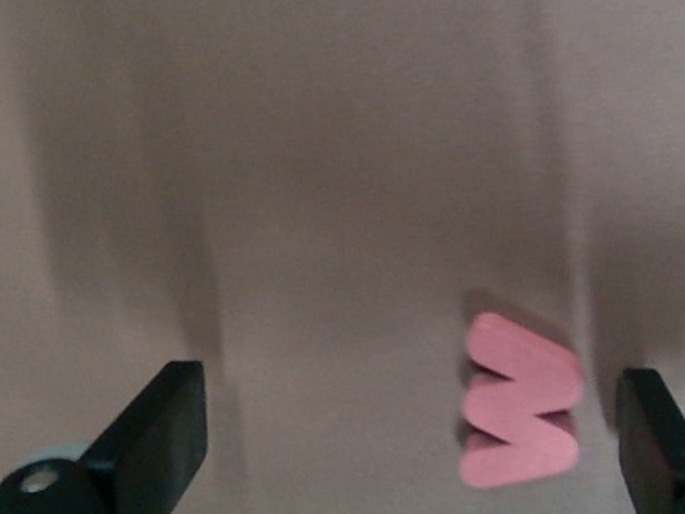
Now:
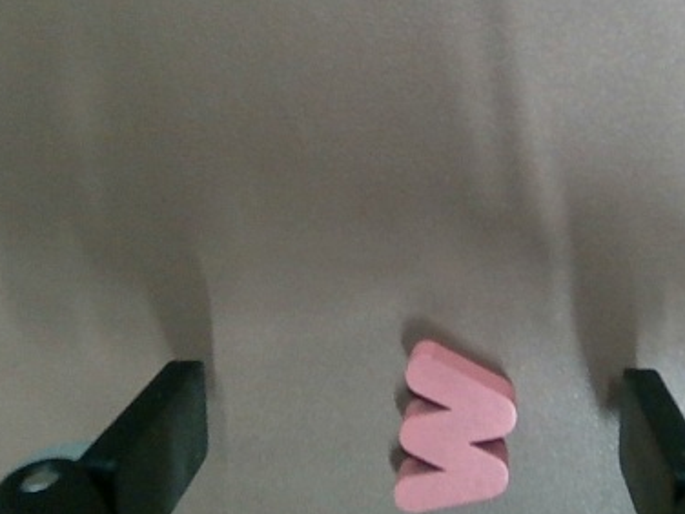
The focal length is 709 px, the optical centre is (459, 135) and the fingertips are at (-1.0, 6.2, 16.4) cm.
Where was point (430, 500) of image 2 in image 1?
[498, 475]
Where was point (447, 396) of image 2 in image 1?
[509, 367]
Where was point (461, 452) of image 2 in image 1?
[526, 425]
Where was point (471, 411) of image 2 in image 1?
[535, 382]
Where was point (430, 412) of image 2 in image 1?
[494, 383]
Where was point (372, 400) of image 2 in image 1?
[434, 373]
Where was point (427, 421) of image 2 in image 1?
[490, 393]
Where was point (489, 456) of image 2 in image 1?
[555, 429]
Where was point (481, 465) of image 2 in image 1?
[548, 438]
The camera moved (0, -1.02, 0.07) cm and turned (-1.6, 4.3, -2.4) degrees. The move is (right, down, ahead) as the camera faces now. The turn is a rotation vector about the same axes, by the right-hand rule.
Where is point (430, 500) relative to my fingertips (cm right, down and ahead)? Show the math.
In image 1: (498, 475)
Lens distortion: small
Corrected for the turn = (498, 475) rotated by (1.6, -4.3, 2.4) degrees = (431, 451)
Shift in y = 451 - 500 = -49 px
Pixels from centre = 451 - 135 = 316 px
Depth = (focal length * move down - pixels from centre * move ahead) / shift = (709 * (-1.02) - 316 * 0.07) / (-49) = (-723.18 - 22.12) / (-49) = -745.3 / (-49) = 15.2 cm
Right of the camera = (x - centre x) * depth / focal length = (430 - 459) * 15.2 / 709 = -0.6 cm
Down from the camera = (y - centre y) * depth / focal length = (500 - 135) * 15.2 / 709 = 7.8 cm
From the fingertips = (right, down, depth) - fingertips = (-0.6, 7.8, 15.2) - (-1.0, 6.2, 16.4) = (0.4, 1.6, -1.2) cm
Between the fingers? maybe
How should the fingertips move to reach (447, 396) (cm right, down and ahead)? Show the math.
In image 1: (509, 367)
Lens distortion: small
Corrected for the turn = (509, 367) rotated by (1.6, -4.3, 2.4) degrees = (446, 346)
Shift in y = 346 - 396 = -50 px
Pixels from centre = 346 - 135 = 211 px
Depth = (focal length * move down - pixels from centre * move ahead) / shift = (709 * (-1.02) - 211 * 0.07) / (-50) = (-723.18 - 14.77) / (-50) = -737.95 / (-50) = 14.8 cm
Right of the camera = (x - centre x) * depth / focal length = (447 - 459) * 14.8 / 709 = -0.3 cm
Down from the camera = (y - centre y) * depth / focal length = (396 - 135) * 14.8 / 709 = 5.4 cm
From the fingertips = (right, down, depth) - fingertips = (-0.3, 5.4, 14.8) - (-1.0, 6.2, 16.4) = (0.7, -0.8, -1.6) cm
Between the fingers? yes
